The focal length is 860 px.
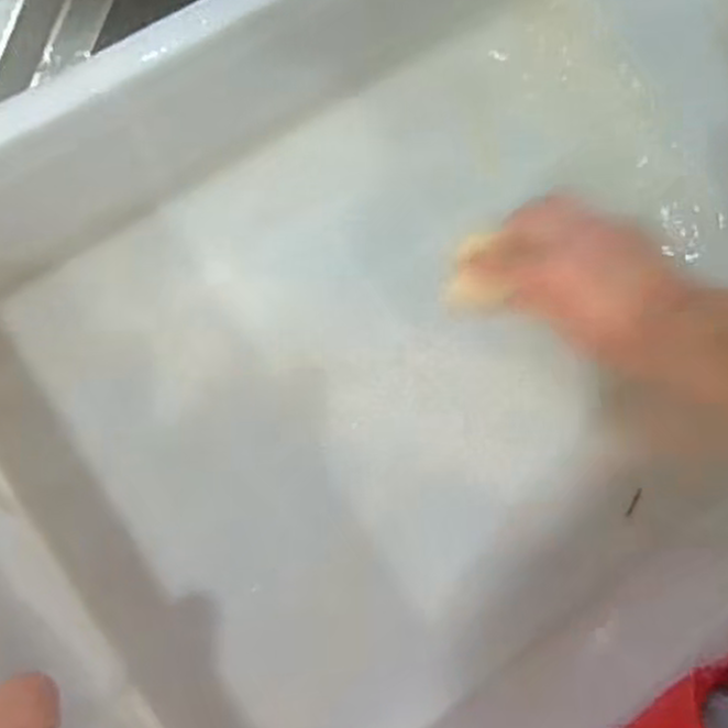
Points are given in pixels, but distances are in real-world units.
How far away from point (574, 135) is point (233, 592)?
0.363 m

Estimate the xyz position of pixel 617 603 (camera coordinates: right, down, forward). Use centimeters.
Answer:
(14.5, 13.3, 49.3)

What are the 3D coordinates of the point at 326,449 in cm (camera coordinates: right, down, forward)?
(-2.0, 4.9, 54.1)

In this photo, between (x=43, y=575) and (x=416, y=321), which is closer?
(x=43, y=575)

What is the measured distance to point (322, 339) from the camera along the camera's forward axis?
54.6cm

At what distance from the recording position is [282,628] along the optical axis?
1.726ft

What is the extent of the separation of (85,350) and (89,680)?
0.178 metres

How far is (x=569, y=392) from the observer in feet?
1.715

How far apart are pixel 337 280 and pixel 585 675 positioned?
27.1cm

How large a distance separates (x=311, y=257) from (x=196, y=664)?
24.1 cm

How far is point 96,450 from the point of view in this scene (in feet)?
1.736

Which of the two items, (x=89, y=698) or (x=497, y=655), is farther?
(x=497, y=655)

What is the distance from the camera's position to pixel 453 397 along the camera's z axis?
0.546 metres

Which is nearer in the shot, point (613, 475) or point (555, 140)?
point (613, 475)

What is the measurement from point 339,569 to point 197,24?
1.034 feet

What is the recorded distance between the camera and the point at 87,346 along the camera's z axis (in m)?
0.532

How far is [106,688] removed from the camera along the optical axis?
481 millimetres

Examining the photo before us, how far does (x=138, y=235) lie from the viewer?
53.4cm

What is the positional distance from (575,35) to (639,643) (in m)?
0.389

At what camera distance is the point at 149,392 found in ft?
1.758

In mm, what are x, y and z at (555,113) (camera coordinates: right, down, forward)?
(134, -174, 571)

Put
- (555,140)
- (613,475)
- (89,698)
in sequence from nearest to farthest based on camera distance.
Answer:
(89,698), (613,475), (555,140)

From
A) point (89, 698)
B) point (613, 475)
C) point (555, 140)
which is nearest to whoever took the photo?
point (89, 698)
